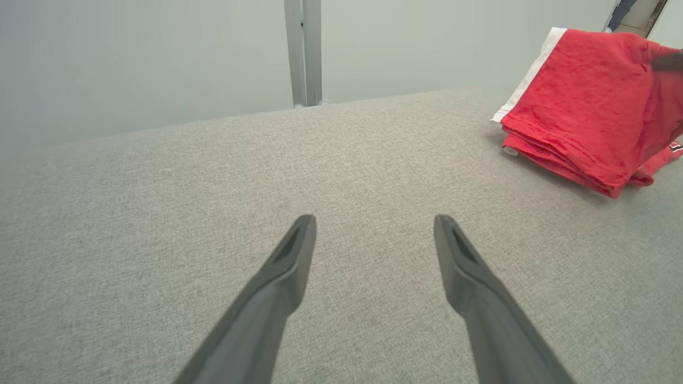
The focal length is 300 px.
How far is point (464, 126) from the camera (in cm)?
39.9
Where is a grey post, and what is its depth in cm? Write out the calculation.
Position in the image: (298, 57)
Endpoints: (288, 53), (320, 52)
Size in the image = √((320 − 288)² + (53 − 52)²) = 32 px
Real size ≈ 7.1 cm
Depth = focal length × real size / size in the image = 300 × 7.1 / 32 = 66.6 cm
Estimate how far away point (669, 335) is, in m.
0.21
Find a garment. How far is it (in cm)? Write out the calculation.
Position in the image: (608, 103)
Endpoints: (581, 185), (642, 37)
Size in the image = √((642 − 581)² + (185 − 37)²) = 160 px
Real size ≈ 15.6 cm
Depth = focal length × real size / size in the image = 300 × 15.6 / 160 = 29.2 cm
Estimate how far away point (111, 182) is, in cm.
26.0
